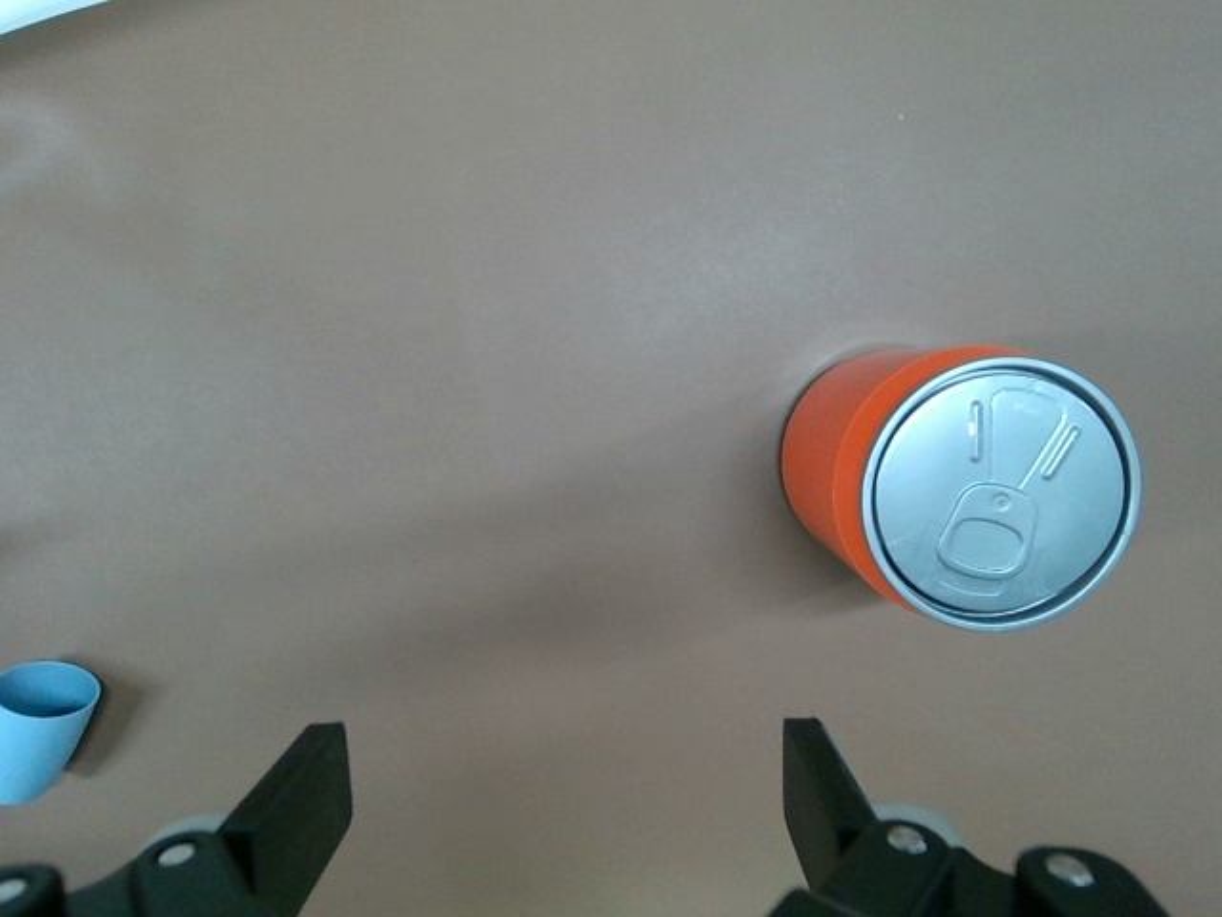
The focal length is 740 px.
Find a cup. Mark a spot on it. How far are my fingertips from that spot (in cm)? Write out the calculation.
Where the fingertips would meet: at (567, 730), depth ~ 16.4 cm
Cup: at (48, 698), depth ~ 67.2 cm
Ahead = object depth - fingertip depth = 67.2 - 16.4 = 50.8 cm
Right of the fingertips ~ -51.0 cm
Down from the fingertips ~ 15.8 cm
Total distance = sqrt(ahead**2 + right**2 + down**2) = sqrt(50.8**2 + (-51.0)**2 + 15.8**2) = 73.7 cm
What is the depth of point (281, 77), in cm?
61.1
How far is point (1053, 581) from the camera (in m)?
0.441
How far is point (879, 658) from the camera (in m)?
0.660
